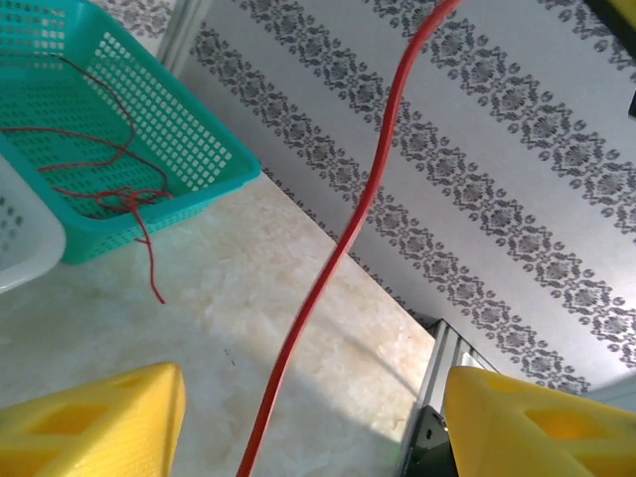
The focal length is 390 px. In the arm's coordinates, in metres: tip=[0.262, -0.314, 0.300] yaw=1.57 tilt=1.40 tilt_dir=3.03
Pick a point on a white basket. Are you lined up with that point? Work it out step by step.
White basket: pixel (32, 234)
Going straight down, the gripper lands: below the picture
Gap right in the picture ~ -0.124 m
Gap up in the picture ~ 0.168 m
Picture right, in the arm's axes = (cos(yaw), sin(yaw)) = (cos(1.57), sin(1.57)) = (0.001, 1.000)
Picture up, in the arm's axes = (-sin(yaw), cos(yaw)) = (-1.000, 0.001)
Move = gap right * picture right + gap up * picture up = -0.124 * (0.001, 1.000) + 0.168 * (-1.000, 0.001) = (-0.168, -0.124) m
Target = tip + move = (0.262, -0.314) + (-0.168, -0.124) = (0.094, -0.438) m
Distance to move = sqrt((-0.168)**2 + (-0.124)**2) = 0.209 m
Lined up (within 0.02 m)? 0.209 >= 0.02, so no
